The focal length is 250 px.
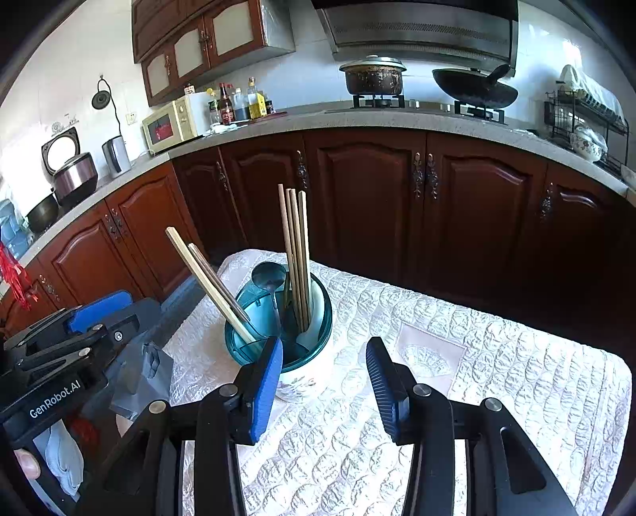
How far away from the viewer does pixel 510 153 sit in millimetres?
464

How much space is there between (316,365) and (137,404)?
25.9 cm

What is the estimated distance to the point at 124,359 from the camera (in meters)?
0.28

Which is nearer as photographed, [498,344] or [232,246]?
[498,344]

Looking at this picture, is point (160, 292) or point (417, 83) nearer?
point (417, 83)

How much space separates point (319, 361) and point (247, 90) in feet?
4.47

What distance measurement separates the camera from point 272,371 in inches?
3.98

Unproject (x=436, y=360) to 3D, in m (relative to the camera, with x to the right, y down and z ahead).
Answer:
(0.159, 0.107, 0.298)

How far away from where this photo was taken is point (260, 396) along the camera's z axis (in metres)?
0.08

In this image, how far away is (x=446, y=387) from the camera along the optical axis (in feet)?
0.90

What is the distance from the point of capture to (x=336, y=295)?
1.245 ft

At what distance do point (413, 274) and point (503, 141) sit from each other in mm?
595

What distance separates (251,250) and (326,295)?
0.954 ft

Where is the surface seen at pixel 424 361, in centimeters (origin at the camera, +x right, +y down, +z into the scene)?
(14.4, 11.0, 30.5)

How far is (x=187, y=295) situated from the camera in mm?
1309

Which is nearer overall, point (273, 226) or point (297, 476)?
point (297, 476)

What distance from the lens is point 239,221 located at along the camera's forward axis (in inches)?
43.26
